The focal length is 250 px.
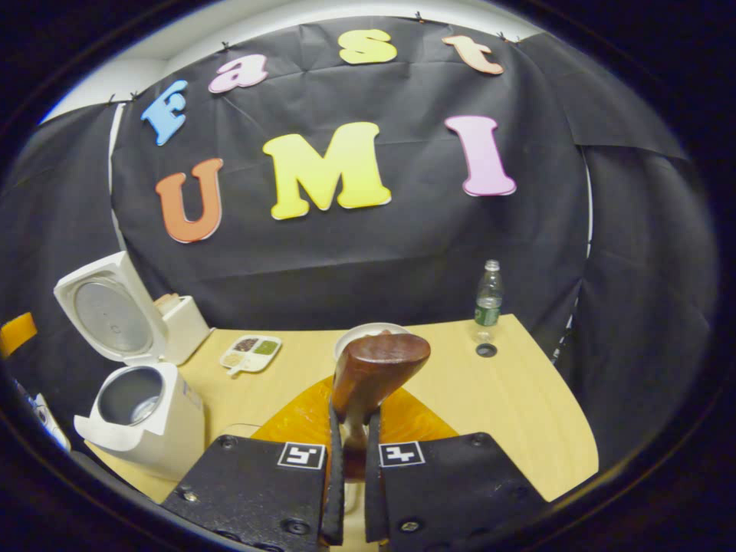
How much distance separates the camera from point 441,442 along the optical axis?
66mm

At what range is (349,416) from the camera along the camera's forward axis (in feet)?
0.310

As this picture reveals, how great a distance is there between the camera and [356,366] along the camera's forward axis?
77mm

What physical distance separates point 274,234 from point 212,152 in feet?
1.344

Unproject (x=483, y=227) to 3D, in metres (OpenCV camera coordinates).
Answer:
(0.352, -0.168, 0.679)

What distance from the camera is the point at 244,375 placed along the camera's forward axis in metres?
0.512

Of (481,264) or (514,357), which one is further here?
(481,264)

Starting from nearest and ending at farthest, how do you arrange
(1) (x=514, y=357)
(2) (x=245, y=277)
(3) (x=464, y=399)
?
(3) (x=464, y=399) → (1) (x=514, y=357) → (2) (x=245, y=277)

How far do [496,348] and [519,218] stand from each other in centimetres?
46.5

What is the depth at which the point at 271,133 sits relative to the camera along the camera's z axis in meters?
0.615

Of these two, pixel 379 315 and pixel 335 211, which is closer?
pixel 335 211

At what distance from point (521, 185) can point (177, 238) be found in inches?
47.04

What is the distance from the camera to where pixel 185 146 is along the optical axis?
0.573 meters

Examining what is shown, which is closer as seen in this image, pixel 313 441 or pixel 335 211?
pixel 313 441

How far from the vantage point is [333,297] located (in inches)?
29.87

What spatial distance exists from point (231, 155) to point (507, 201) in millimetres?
890

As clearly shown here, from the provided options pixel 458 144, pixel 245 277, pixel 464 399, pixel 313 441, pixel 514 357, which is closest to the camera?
pixel 313 441

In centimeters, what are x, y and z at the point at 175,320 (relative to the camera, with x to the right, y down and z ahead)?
(-56.2, 14.5, 54.9)

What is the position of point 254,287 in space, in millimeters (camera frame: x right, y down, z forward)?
(-375, 44, 753)

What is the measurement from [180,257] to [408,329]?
2.735 feet

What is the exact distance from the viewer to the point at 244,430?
1.119ft

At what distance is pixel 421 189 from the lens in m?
0.662

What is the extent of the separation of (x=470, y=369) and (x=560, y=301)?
608mm
